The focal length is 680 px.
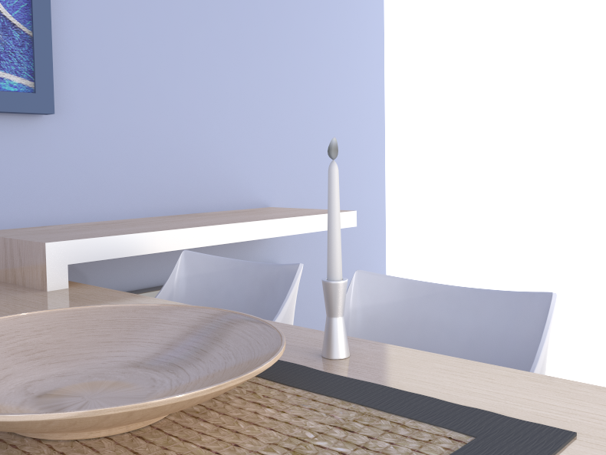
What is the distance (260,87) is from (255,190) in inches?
17.3

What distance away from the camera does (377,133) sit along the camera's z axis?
11.6 ft

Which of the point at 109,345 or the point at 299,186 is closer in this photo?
the point at 109,345

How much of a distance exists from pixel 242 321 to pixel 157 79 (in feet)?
5.45

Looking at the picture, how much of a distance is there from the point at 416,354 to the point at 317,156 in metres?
2.14

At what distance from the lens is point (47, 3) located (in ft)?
6.70

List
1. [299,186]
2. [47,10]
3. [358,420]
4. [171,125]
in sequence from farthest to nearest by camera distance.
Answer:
[299,186] > [171,125] > [47,10] > [358,420]

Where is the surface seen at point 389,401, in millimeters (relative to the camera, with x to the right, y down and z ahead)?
(109, 221, 876)

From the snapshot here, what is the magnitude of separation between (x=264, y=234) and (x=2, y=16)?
104 centimetres

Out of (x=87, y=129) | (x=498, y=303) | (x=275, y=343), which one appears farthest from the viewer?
(x=87, y=129)

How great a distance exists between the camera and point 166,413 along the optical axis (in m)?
0.70

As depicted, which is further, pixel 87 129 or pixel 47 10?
pixel 87 129

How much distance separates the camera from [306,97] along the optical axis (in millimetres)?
3089

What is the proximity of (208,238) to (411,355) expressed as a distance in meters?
1.10

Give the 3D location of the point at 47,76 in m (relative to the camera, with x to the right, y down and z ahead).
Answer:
(-0.79, -0.47, 2.05)

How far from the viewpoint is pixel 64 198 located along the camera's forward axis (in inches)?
86.7

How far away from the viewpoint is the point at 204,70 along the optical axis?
262 cm

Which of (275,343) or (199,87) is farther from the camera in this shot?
(199,87)

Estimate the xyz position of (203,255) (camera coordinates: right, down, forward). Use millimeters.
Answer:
(-273, 78, 1861)

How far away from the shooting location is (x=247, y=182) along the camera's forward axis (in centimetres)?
283

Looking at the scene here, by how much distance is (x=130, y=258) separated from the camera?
241cm

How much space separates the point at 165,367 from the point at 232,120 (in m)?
1.90

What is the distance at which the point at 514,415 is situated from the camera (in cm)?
84
